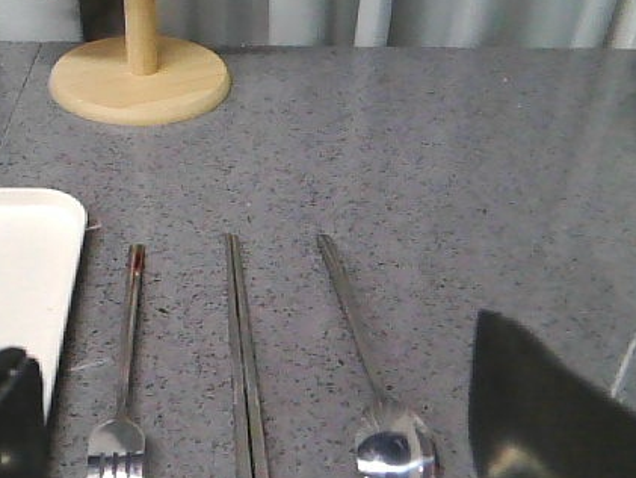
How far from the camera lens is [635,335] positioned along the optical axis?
0.430 metres

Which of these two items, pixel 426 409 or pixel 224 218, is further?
pixel 224 218

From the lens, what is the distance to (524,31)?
74.1cm

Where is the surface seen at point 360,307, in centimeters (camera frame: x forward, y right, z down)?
(42.4, 2.3, 3.8)

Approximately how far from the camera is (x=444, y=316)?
0.425 meters

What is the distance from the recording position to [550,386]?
9.8 cm

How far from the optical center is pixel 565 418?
9.1cm

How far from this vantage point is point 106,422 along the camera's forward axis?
0.329 meters

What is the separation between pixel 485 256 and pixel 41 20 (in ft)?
1.473

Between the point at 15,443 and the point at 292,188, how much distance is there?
1.359 ft

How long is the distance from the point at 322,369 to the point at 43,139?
0.283m

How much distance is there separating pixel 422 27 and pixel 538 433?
67.0cm

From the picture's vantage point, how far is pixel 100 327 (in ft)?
1.279

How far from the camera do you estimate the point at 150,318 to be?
1.309ft

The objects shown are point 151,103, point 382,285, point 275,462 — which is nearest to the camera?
point 275,462

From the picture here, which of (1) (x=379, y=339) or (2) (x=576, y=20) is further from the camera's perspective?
(2) (x=576, y=20)

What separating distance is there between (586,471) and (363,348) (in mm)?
312

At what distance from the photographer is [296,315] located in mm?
413

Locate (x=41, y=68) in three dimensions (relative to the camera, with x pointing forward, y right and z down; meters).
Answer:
(0.613, -0.236, -0.145)

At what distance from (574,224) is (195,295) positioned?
255 mm

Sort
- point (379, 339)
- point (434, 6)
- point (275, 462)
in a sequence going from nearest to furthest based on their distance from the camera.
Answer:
point (275, 462), point (379, 339), point (434, 6)

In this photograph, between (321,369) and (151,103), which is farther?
(151,103)

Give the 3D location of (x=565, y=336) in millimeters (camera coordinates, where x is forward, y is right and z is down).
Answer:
(423, 133, 52)
